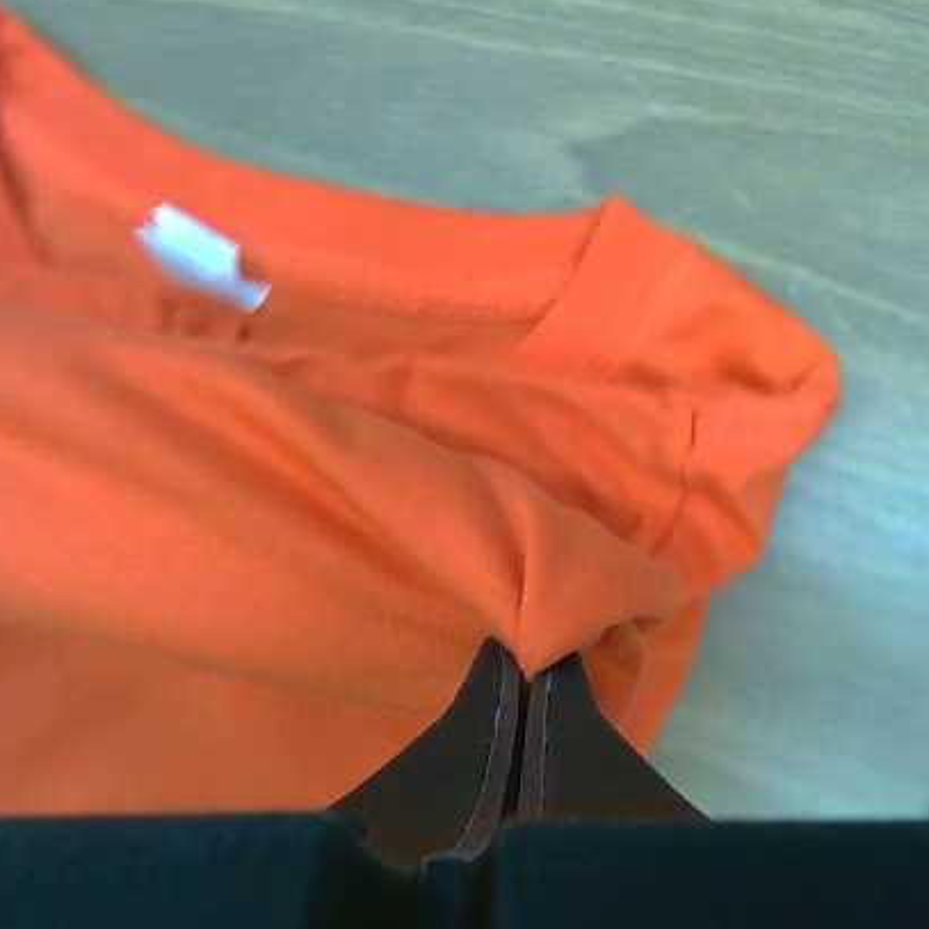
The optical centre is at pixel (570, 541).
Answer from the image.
Could you estimate the x, y, z coordinates of the white label relative to the camera? I'd like them in centimetres, and the axes are x right, y up, z backward.
Answer:
(-9.4, 7.2, -22.0)
